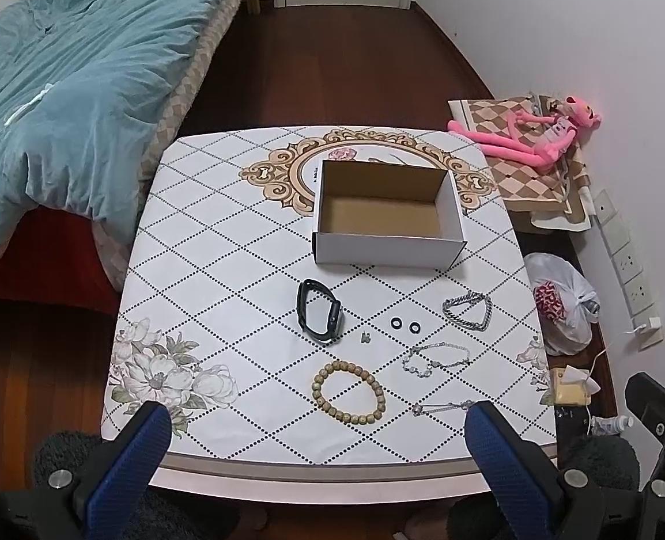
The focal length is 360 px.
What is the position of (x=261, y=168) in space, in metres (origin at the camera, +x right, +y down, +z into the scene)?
(-0.109, -0.162, 0.536)

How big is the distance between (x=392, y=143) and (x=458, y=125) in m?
0.490

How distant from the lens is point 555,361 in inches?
32.65

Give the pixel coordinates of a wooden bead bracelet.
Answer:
(348, 392)

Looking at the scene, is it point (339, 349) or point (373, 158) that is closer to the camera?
point (339, 349)

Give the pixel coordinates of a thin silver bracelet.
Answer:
(436, 358)

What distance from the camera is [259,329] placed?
0.410 meters

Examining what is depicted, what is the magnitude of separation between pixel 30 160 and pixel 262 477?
1.738 feet

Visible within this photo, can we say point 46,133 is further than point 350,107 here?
No

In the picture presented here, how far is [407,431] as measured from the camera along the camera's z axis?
358mm

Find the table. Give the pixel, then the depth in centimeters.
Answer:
(211, 277), 44.1 centimeters

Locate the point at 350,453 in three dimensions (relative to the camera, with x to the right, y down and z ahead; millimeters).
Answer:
(21, 198, 345)

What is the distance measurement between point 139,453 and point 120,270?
557mm

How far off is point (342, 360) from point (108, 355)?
0.758 metres

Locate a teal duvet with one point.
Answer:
[27, 110]

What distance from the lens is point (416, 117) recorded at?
4.349 ft

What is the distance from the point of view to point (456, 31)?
149.6 cm

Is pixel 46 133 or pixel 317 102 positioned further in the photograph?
pixel 317 102

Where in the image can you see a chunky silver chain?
[468,309]

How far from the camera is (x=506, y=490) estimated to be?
0.249 ft

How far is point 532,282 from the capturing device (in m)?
0.831

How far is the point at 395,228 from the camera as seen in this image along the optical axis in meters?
0.484

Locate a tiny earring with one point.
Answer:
(365, 338)
